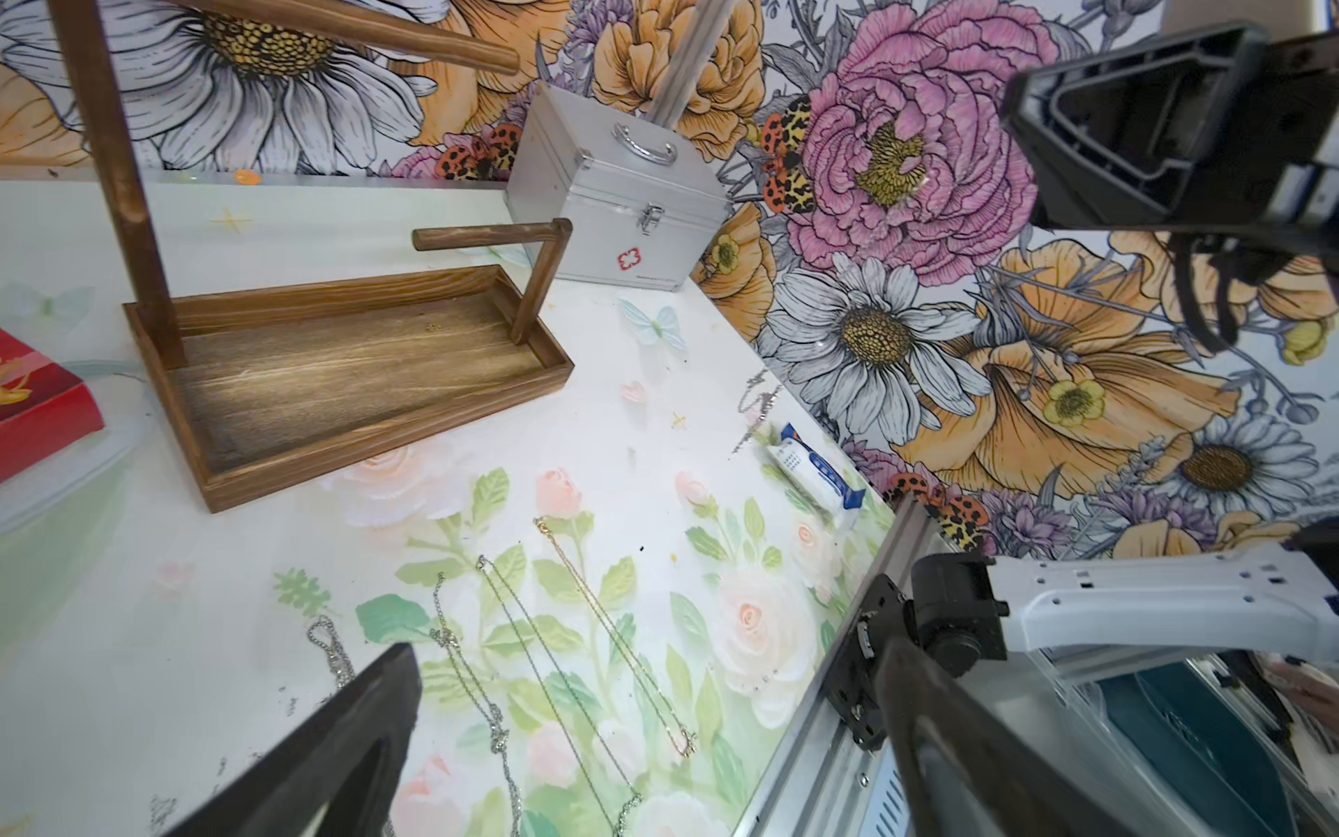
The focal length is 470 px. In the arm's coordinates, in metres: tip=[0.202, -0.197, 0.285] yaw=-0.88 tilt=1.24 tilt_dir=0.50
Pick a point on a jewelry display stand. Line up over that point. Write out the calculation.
Jewelry display stand: pixel (300, 379)
Where the gripper would land: (429, 788)
Offset right in the image ≈ -0.174 m
Offset up in the image ≈ 0.246 m
Image right, in the arm's axes = (cos(yaw), sin(yaw)) = (cos(-0.88), sin(-0.88)) = (0.637, -0.771)
Image up, in the arm's axes = (-sin(yaw), cos(yaw)) = (0.771, 0.637)
Move = offset right * image right + offset up * image up = -0.174 * (0.637, -0.771) + 0.246 * (0.771, 0.637) = (0.079, 0.291) m
Goal = tip + move = (0.202, -0.197) + (0.079, 0.291) = (0.281, 0.094) m
Length of the move = sqrt(0.079^2 + 0.291^2) = 0.302 m
Lined up already (within 0.02 m)? 0.302 >= 0.02, so no
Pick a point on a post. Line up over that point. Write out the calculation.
Post: pixel (104, 120)
Where the gripper would land: (429, 788)
Offset right in the image ≈ -0.242 m
Offset up in the image ≈ 0.221 m
Image right, in the arm's axes = (cos(yaw), sin(yaw)) = (cos(-0.88), sin(-0.88)) = (0.637, -0.771)
Image up, in the arm's axes = (-sin(yaw), cos(yaw)) = (0.771, 0.637)
Move = offset right * image right + offset up * image up = -0.242 * (0.637, -0.771) + 0.221 * (0.771, 0.637) = (0.016, 0.327) m
Goal = tip + move = (0.202, -0.197) + (0.016, 0.327) = (0.218, 0.130) m
Length of the move = sqrt(0.016^2 + 0.327^2) = 0.327 m
Lined up already (within 0.02 m)? 0.327 >= 0.02, so no
